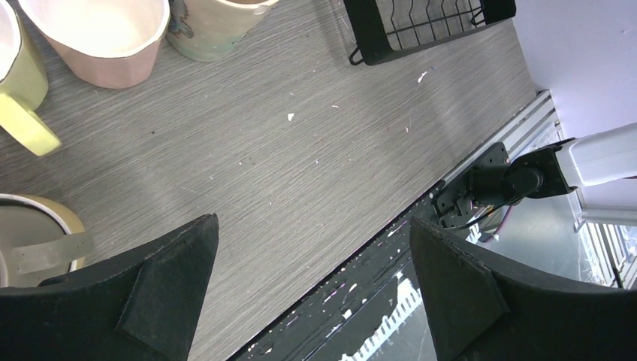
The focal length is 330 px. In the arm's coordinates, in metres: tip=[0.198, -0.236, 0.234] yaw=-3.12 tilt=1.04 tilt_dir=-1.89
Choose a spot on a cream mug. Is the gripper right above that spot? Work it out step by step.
Cream mug: pixel (102, 33)
Going straight down, the gripper lands at: (213, 213)
Offset right in the image ≈ -0.105 m
Offset up in the image ≈ 0.159 m
Image right, in the arm's axes = (cos(yaw), sin(yaw)) = (cos(-3.12), sin(-3.12)) = (-1.000, -0.022)
Image up, in the arm's axes = (-sin(yaw), cos(yaw)) = (0.022, -1.000)
Move = offset right * image right + offset up * image up = -0.105 * (-1.000, -0.022) + 0.159 * (0.022, -1.000) = (0.108, -0.157) m
Goal = tip + move = (0.198, -0.236) + (0.108, -0.157) = (0.306, -0.393) m
Length of the move = sqrt(0.108^2 + (-0.157)^2) = 0.191 m
Lined up (within 0.02 m)? 0.191 >= 0.02, so no
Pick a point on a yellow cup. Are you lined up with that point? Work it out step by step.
Yellow cup: pixel (22, 74)
Going straight down, the gripper lands at: (213, 213)
Offset right in the image ≈ -0.136 m
Offset up in the image ≈ 0.088 m
Image right, in the arm's axes = (cos(yaw), sin(yaw)) = (cos(-3.12), sin(-3.12)) = (-1.000, -0.022)
Image up, in the arm's axes = (-sin(yaw), cos(yaw)) = (0.022, -1.000)
Move = offset right * image right + offset up * image up = -0.136 * (-1.000, -0.022) + 0.088 * (0.022, -1.000) = (0.138, -0.085) m
Goal = tip + move = (0.198, -0.236) + (0.138, -0.085) = (0.336, -0.321) m
Length of the move = sqrt(0.138^2 + (-0.085)^2) = 0.162 m
Lined up (within 0.02 m)? 0.162 >= 0.02, so no
